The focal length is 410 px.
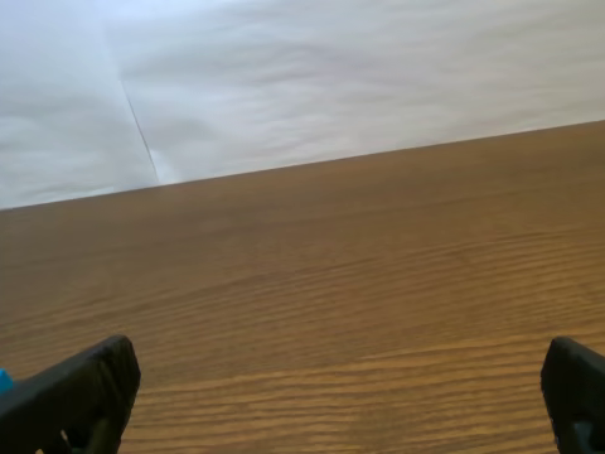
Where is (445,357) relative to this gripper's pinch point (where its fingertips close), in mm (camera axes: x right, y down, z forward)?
(100, 67, 203)

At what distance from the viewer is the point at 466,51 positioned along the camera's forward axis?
560mm

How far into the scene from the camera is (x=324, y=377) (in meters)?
0.306

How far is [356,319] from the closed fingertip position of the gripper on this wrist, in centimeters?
25.9

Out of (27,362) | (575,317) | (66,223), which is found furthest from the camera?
(66,223)

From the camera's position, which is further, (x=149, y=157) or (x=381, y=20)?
(x=149, y=157)

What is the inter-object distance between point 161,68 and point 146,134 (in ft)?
0.324

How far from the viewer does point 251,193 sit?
589 millimetres

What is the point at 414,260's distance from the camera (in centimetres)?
40.5

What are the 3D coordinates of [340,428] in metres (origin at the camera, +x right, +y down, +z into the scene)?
(0.026, 0.133, 0.270)

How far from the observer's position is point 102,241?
539 mm

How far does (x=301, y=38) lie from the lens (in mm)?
548

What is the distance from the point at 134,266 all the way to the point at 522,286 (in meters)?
0.402

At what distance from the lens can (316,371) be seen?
31.2 cm

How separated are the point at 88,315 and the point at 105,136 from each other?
0.308 metres

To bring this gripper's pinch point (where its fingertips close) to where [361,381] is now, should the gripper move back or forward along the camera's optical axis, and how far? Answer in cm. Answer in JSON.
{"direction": "forward", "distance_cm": 19.8}

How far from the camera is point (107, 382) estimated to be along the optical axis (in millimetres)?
89

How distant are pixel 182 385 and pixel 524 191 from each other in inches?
16.82

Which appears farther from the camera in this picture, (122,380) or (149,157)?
(149,157)

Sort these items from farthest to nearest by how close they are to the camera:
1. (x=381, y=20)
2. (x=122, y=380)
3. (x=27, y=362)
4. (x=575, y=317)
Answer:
(x=381, y=20) > (x=27, y=362) > (x=575, y=317) > (x=122, y=380)

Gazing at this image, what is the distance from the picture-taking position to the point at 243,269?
1.440ft

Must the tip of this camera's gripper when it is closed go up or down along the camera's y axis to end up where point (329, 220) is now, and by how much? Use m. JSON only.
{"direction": "up", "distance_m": 0.040}

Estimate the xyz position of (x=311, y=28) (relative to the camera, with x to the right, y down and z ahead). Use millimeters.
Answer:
(13, -260, 542)

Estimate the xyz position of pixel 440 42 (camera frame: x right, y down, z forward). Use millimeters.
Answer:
(189, -253, 553)

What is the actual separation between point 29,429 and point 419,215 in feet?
1.461

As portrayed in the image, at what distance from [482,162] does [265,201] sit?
0.305 meters

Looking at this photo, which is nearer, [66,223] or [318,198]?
[318,198]
